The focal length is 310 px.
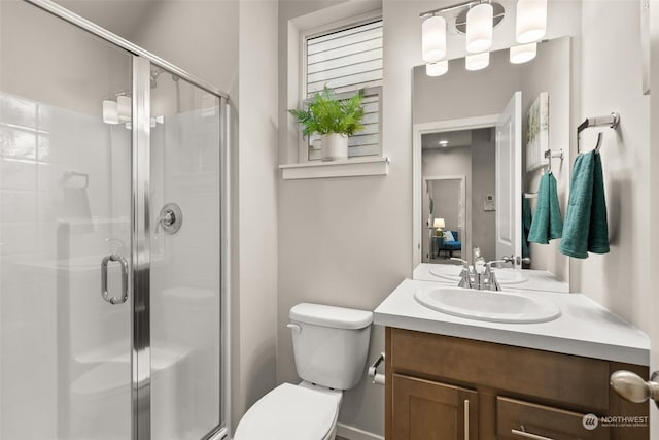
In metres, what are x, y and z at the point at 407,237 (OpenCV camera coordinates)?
(0.40, 0.09, 1.59)

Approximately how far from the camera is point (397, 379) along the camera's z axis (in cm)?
106

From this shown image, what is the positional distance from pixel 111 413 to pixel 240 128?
1360 mm

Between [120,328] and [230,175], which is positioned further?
[230,175]

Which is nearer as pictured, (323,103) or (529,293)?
(529,293)

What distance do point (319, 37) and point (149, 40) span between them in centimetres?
99

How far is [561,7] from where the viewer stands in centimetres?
133

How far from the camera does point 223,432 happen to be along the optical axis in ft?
5.20

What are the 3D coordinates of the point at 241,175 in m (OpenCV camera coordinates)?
(-0.45, -0.22, 1.58)

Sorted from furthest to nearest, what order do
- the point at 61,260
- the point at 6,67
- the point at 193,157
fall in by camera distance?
1. the point at 193,157
2. the point at 61,260
3. the point at 6,67

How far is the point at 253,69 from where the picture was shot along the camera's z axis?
165 cm

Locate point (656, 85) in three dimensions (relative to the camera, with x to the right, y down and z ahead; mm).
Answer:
(565, -233, 538)

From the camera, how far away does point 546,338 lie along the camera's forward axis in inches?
34.4

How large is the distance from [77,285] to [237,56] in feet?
4.08

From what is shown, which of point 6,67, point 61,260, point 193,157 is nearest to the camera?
point 6,67

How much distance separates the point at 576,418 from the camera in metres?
0.85

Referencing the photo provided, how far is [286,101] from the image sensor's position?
1.86m

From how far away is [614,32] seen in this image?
1045 millimetres

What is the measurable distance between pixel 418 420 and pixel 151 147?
147cm

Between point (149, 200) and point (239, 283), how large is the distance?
57 cm

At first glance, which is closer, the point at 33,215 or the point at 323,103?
the point at 33,215

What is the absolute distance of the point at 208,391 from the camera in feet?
5.13

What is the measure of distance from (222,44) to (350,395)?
196 centimetres
